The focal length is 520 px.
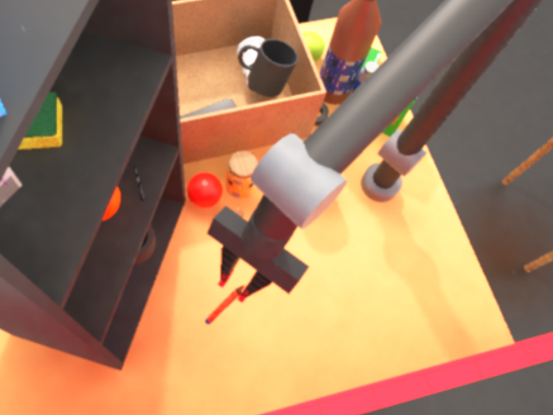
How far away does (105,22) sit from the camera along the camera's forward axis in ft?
2.133

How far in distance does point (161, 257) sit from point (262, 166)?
0.608 m

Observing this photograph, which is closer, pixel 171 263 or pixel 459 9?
pixel 459 9

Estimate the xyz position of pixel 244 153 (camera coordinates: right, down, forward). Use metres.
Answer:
(-0.065, -0.110, 1.063)

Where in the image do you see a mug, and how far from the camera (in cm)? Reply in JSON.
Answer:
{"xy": [267, 71], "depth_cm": 109.2}

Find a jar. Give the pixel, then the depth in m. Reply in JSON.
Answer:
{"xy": [241, 173], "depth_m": 1.043}

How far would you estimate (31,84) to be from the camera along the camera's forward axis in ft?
1.185

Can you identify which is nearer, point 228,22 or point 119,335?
point 119,335

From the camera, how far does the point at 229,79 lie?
126.1cm

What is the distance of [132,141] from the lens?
61.8cm

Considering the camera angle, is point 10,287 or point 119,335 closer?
point 10,287

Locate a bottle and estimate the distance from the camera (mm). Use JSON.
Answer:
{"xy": [349, 44], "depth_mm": 1087}

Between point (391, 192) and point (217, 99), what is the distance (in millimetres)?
457

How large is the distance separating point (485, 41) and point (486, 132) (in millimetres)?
1683

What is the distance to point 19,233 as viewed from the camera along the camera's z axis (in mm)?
554

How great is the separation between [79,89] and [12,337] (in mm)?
574

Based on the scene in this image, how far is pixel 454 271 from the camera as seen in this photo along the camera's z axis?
1.137 m

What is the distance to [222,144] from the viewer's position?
1.132 m

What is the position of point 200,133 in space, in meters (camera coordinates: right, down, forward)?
(-0.156, -0.152, 1.062)

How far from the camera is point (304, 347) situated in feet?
3.371
